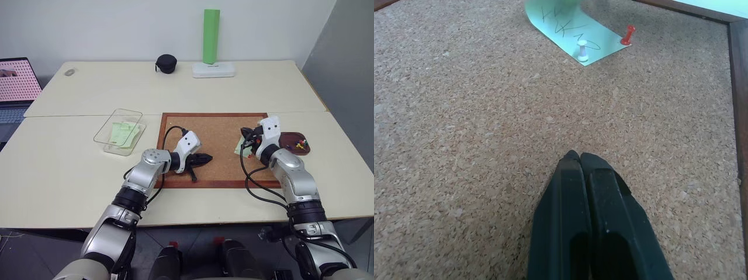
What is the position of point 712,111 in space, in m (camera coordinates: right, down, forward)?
(0.091, -0.018, 0.137)

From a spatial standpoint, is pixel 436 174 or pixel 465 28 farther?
pixel 465 28

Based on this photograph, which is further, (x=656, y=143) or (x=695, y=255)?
(x=656, y=143)

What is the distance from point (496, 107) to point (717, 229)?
0.118 meters

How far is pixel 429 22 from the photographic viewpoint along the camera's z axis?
0.552ft

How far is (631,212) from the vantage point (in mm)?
66

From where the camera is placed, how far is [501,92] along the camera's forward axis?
0.131 m

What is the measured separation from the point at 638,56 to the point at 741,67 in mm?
75

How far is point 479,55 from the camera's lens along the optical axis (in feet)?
0.491

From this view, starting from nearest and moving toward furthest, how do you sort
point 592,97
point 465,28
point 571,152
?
point 571,152, point 592,97, point 465,28

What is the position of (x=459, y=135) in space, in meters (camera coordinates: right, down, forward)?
(-0.049, -0.003, 0.111)

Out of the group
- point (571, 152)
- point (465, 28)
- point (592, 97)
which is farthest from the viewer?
point (465, 28)

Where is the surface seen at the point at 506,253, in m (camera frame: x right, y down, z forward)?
(-0.020, 0.041, 0.083)

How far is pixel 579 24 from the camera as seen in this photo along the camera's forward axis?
0.185 metres

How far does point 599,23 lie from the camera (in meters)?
0.189

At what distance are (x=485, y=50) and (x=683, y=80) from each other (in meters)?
0.135

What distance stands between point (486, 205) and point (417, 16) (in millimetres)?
164

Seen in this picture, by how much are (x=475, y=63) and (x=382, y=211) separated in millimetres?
97

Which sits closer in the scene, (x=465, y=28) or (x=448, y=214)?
(x=448, y=214)

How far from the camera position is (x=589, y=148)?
0.372 ft

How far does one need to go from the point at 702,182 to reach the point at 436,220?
11.7cm

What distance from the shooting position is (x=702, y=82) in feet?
0.502

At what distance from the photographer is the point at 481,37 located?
16.3cm
